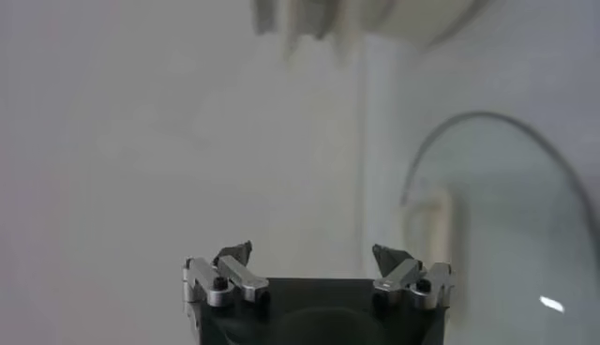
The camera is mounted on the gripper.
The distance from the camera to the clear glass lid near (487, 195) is 28.6cm.
